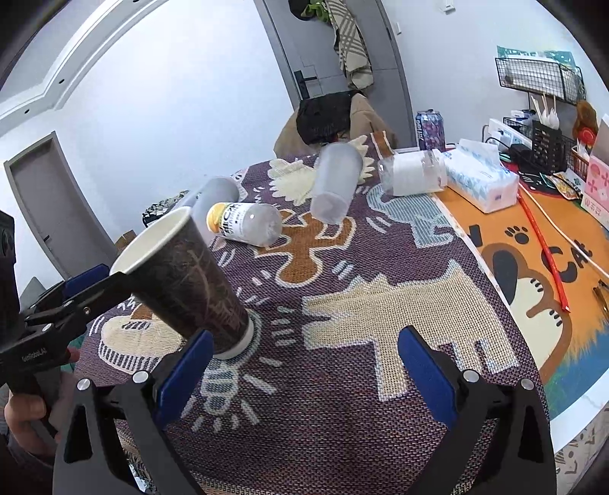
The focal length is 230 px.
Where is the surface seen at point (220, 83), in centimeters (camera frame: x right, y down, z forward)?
(-64.4, -135.3, 132.0)

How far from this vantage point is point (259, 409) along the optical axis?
168mm

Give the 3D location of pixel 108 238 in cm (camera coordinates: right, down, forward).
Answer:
(-236.0, -27.1, 206.9)

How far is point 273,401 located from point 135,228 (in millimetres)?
2847

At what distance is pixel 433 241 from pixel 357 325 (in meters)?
0.143

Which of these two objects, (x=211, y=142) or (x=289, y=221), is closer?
(x=289, y=221)

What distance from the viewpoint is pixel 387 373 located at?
0.162 meters

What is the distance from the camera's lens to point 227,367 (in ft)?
0.684

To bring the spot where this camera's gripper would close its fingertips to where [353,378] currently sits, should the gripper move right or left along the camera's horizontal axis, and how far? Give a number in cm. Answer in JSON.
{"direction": "right", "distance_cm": 3.9}

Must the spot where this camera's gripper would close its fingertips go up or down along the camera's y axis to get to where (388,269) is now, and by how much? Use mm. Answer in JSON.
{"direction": "up", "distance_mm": 27}

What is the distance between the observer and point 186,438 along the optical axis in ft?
0.497

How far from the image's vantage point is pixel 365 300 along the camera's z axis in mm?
221

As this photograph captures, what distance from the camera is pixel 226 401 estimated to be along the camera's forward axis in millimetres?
179

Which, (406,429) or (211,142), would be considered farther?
(211,142)

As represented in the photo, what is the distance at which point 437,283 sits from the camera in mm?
206

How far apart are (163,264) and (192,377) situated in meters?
0.076

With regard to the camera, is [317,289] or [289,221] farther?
[289,221]

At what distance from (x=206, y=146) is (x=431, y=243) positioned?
1946mm

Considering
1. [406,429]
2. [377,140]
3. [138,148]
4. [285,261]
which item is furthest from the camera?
[138,148]

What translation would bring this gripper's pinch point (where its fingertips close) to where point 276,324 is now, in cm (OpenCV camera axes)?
(-3.0, 2.9, 10.6)

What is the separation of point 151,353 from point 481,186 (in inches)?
20.02

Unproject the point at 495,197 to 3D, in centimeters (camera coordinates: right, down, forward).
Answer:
(27.9, -9.3, 24.8)

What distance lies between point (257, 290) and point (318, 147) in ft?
3.030

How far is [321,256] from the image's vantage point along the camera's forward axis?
29.3 centimetres

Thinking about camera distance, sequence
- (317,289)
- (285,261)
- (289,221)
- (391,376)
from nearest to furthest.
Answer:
(391,376)
(317,289)
(285,261)
(289,221)

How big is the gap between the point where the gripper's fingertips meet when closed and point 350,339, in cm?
8.4

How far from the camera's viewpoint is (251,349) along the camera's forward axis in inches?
8.58
